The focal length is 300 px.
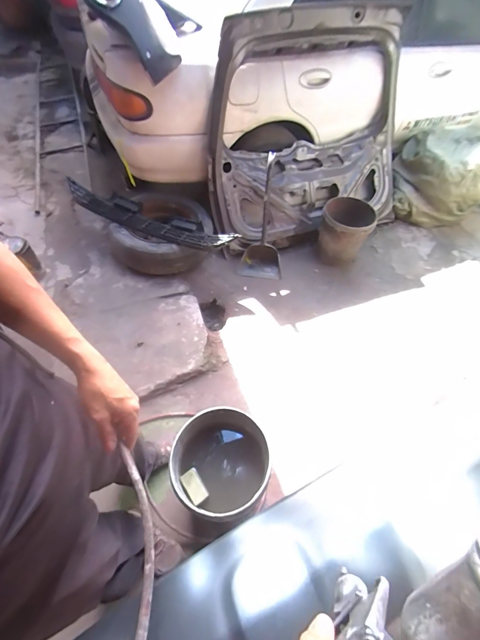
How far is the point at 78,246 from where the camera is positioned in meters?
1.748

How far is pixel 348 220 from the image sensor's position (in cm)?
165.2

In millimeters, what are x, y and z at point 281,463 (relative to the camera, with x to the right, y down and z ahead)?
(210, 725, 1518)

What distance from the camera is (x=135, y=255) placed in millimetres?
1612

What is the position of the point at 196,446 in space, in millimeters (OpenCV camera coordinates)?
(-152, 436, 1035)

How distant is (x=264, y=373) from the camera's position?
5.469 ft

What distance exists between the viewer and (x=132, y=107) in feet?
4.770

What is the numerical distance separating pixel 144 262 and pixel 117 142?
2.225 ft

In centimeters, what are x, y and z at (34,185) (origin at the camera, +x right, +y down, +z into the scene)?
(-142.1, -93.4, 207.4)

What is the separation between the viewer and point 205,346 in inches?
60.04

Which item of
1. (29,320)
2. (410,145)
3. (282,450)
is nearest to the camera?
(29,320)

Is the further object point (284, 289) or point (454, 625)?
point (284, 289)

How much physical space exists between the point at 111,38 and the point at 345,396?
6.525ft

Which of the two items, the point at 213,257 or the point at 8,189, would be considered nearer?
the point at 213,257

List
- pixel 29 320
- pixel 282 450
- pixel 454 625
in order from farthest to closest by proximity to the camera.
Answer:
pixel 282 450 > pixel 29 320 > pixel 454 625

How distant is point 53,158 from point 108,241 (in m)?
1.185

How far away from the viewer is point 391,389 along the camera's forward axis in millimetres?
1479

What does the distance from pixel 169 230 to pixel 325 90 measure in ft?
3.633

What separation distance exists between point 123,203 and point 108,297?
55.8 cm

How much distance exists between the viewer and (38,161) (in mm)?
2264

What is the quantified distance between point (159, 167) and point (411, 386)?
179.2 cm

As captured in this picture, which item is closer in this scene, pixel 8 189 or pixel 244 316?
pixel 244 316

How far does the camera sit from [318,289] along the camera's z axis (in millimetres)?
1754
